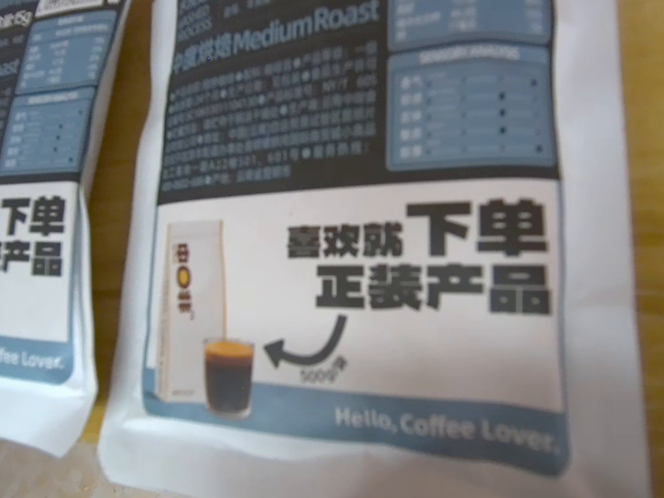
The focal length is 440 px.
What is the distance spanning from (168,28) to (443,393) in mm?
100

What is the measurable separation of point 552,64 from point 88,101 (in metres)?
0.098

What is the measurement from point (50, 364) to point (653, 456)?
0.114 meters

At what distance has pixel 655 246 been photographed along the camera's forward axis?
0.250 feet

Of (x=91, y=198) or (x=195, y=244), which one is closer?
(x=195, y=244)

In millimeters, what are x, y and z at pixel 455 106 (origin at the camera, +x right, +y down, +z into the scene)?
(21, -23, 76)

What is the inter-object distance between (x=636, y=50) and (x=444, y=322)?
61 millimetres

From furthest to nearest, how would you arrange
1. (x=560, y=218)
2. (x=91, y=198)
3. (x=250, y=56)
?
(x=91, y=198) → (x=250, y=56) → (x=560, y=218)

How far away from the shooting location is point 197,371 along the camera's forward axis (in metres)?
0.085

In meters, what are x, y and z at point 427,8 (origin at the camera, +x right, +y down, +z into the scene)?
(0.017, -0.041, 0.081)

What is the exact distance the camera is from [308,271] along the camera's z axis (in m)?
0.080

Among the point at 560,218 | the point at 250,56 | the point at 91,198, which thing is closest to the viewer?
the point at 560,218

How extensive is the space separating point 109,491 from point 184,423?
9.93 inches

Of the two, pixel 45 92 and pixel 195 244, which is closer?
pixel 195 244

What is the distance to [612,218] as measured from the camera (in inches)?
2.74

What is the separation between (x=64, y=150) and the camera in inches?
4.01

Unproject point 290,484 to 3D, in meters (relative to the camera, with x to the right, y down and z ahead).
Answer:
(-0.007, 0.038, 0.076)

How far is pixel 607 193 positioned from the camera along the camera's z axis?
0.231 ft

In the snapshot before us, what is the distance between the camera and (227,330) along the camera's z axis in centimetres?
8.4

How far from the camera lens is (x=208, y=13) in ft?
0.327

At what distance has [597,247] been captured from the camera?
69 millimetres

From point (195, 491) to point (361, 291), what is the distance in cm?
4.8

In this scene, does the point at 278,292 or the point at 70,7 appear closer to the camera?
the point at 278,292
